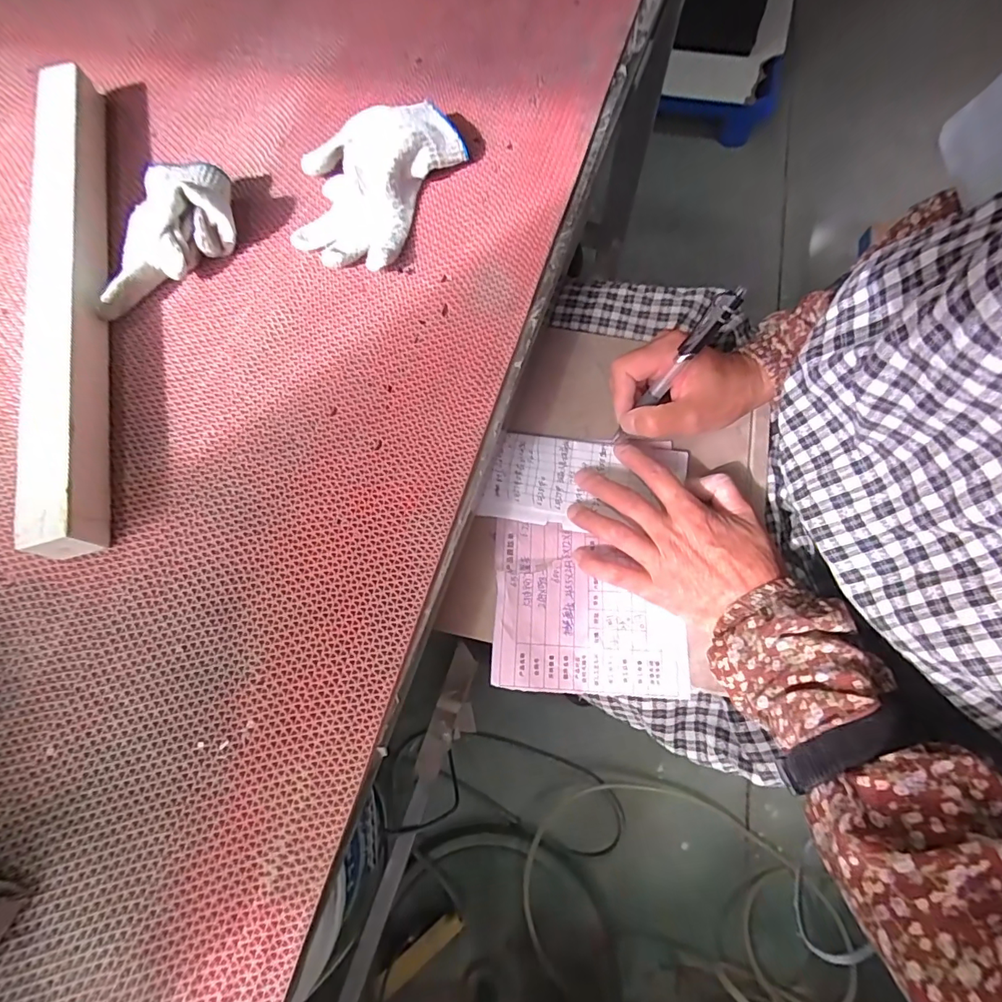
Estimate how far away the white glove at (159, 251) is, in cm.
40.5
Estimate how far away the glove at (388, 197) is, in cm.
42.5
